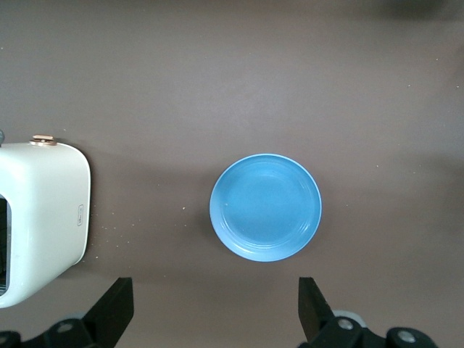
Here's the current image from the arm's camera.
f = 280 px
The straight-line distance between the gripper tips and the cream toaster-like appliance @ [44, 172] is 34.8 centimeters.
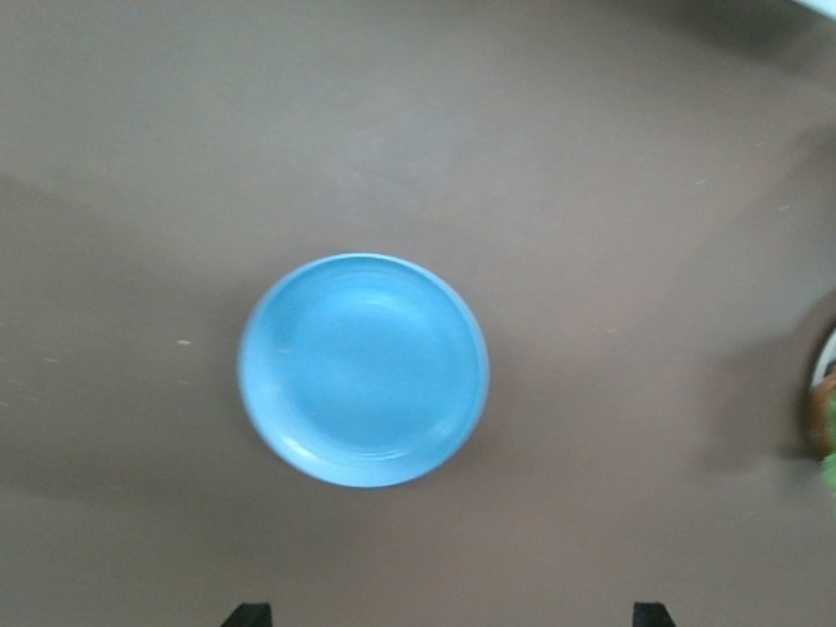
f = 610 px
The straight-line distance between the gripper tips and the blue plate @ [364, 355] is 38.0 centimeters.
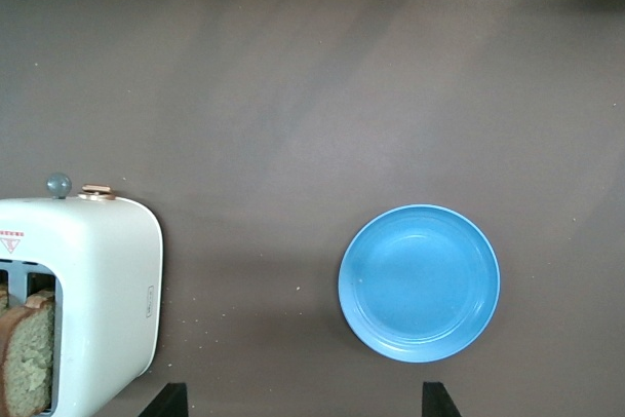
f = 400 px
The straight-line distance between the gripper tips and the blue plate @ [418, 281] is 36.5 centimeters.
